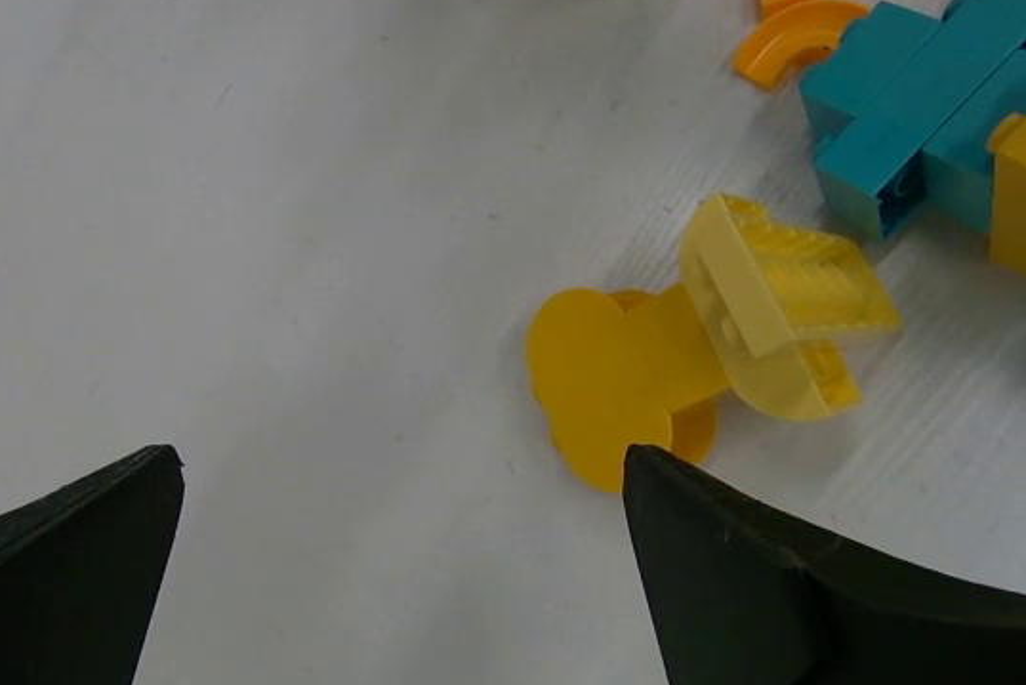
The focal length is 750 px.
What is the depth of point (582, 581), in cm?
25.2
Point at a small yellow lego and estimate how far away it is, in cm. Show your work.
Position in the image: (630, 365)
Edges: (547, 418), (864, 259)
Size in the image = sqrt((864 - 547)**2 + (418 - 259)**2) = 355 px
Real size ~ 10.3 cm
Depth = focal length * real size / size in the image = 750 * 10.3 / 355 = 21.8 cm
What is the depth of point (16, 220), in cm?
38.7
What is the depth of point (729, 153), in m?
0.246
